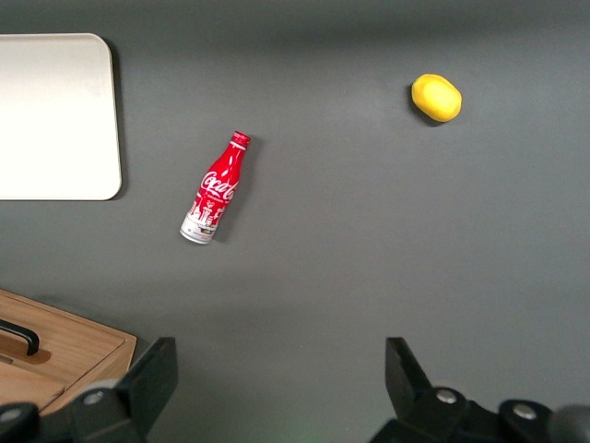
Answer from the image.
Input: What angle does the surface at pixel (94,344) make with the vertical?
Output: Around 3°
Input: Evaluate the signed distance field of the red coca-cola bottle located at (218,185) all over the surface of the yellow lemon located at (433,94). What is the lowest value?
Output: Around 26.4 cm
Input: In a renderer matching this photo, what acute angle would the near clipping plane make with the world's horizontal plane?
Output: Around 10°
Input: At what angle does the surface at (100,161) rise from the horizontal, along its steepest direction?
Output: Around 0°
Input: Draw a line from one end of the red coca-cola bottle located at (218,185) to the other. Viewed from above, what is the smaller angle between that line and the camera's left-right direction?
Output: Around 63°
